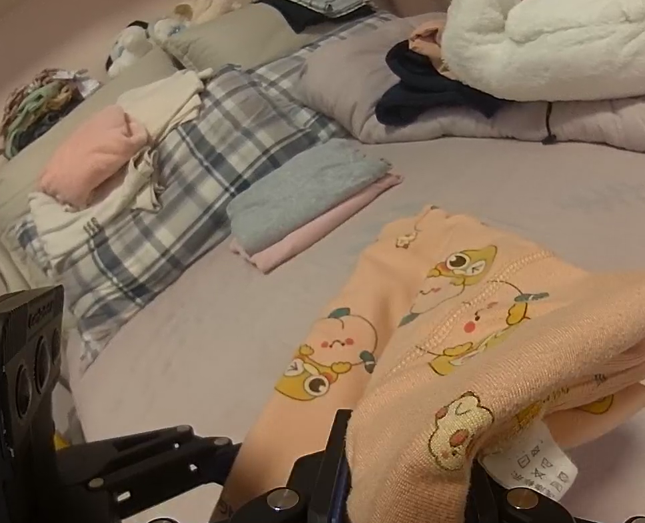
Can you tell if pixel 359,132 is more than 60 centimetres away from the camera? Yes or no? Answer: Yes
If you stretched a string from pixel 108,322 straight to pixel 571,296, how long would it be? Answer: 80.9 centimetres
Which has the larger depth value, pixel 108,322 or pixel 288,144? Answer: Pixel 288,144
